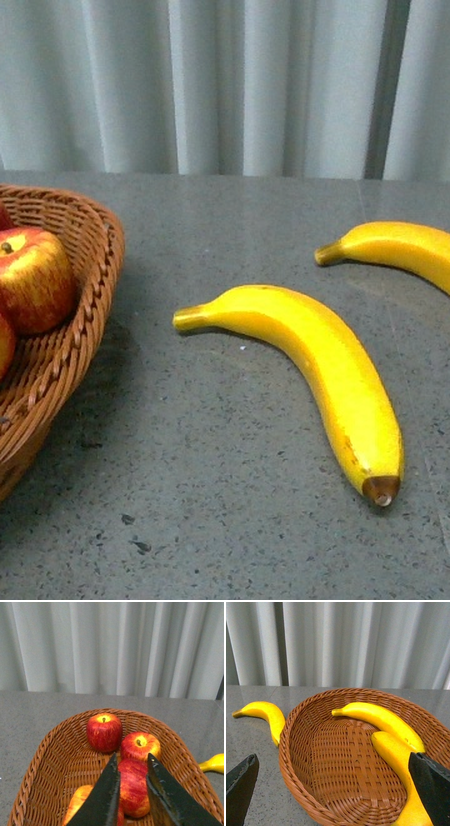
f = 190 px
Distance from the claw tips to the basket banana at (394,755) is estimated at 20.7cm.
